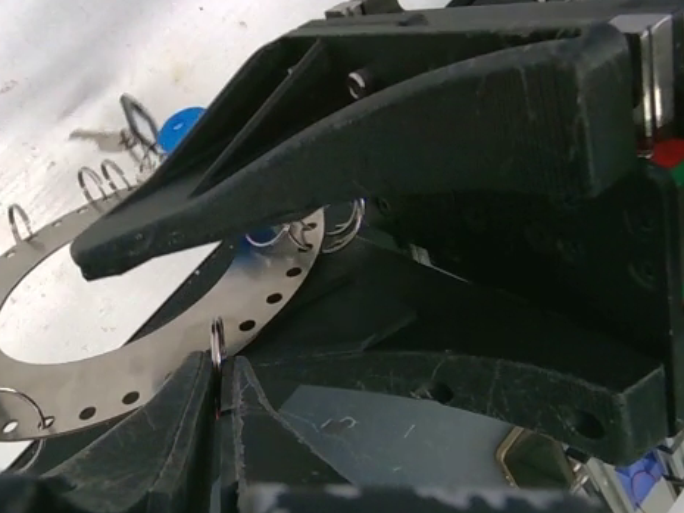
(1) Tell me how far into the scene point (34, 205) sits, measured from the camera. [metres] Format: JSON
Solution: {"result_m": 0.335}
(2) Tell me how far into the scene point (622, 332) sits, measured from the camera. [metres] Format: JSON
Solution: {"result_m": 0.130}
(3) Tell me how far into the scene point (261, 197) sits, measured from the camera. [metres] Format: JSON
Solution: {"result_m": 0.131}
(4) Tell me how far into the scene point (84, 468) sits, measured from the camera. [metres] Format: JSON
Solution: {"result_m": 0.075}
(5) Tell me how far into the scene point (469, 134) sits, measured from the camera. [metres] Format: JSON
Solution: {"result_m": 0.108}
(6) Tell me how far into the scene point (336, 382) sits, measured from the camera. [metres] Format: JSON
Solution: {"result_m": 0.156}
